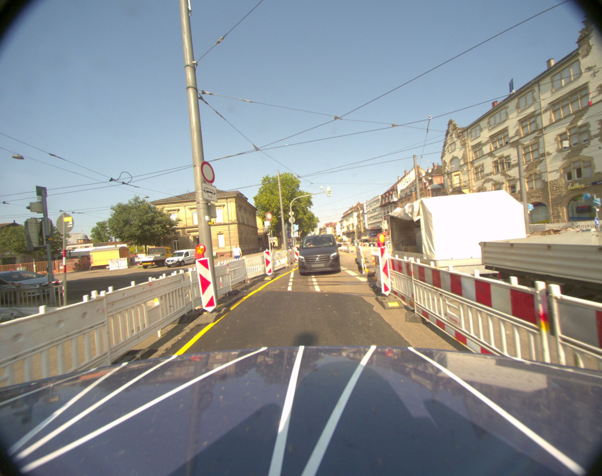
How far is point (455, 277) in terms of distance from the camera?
540 cm

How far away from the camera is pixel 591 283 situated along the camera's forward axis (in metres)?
2.30

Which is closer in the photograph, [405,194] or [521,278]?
[521,278]

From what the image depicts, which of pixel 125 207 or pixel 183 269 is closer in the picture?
pixel 183 269

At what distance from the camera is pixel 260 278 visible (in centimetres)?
1077

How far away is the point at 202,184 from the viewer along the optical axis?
17.6ft

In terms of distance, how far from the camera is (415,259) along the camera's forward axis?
6310 mm

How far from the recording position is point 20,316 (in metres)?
6.17

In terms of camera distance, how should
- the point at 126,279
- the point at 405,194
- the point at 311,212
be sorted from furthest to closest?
the point at 405,194, the point at 311,212, the point at 126,279

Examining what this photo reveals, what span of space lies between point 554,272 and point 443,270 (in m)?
2.62

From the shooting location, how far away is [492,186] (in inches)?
1299

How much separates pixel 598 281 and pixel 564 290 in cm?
39

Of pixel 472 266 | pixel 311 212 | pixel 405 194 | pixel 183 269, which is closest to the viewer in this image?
pixel 472 266

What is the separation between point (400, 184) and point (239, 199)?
49875 millimetres

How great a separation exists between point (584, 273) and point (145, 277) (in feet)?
68.4

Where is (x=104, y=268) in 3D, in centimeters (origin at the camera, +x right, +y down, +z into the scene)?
(-2900, 416, 3094)

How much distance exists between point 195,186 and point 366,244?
28.6 meters

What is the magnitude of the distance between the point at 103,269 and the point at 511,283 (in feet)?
133

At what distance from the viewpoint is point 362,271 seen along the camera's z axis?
867 cm

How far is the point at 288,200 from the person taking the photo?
43127 mm

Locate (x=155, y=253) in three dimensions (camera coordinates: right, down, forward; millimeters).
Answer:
(-17999, 1652, 25922)

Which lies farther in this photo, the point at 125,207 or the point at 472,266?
the point at 125,207

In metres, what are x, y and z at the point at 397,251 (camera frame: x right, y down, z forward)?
(3.93, 0.45, 8.67)
